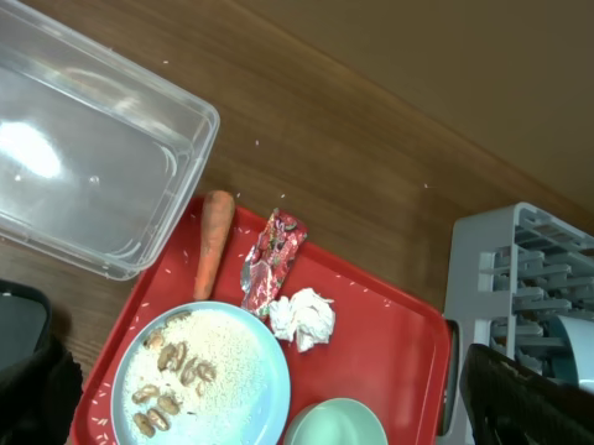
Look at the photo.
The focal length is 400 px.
Q: distance camera the light-blue bowl near (584, 352)
(A) 511 mm
(B) 2449 mm
(C) 1119 mm
A: A
Q: Calculate the distance from the light-blue bowl near (584, 352) to the point at (348, 46).
(A) 300 mm
(B) 513 mm
A: B
Q: Would you say the point at (182, 173) is behind the point at (457, 351), depth-wise, from the camera's view?
(A) No
(B) Yes
A: A
Q: Depth reading at the rack near (505, 247)?
(A) 277 mm
(B) 540 mm
A: B
Q: If I'm looking through this camera, how far away is the point at (348, 46)?
(A) 390 mm
(B) 601 mm
(C) 925 mm
A: B
Q: The point at (131, 47) closer than 800 mm to the lens?
(A) Yes
(B) No
A: A
Q: Say the depth of the point at (548, 80).
(A) 135 mm
(B) 278 mm
(C) 571 mm
A: C
Q: closer to camera: the point at (204, 368) or the point at (348, 58)?
(A) the point at (204, 368)
(B) the point at (348, 58)
A: A
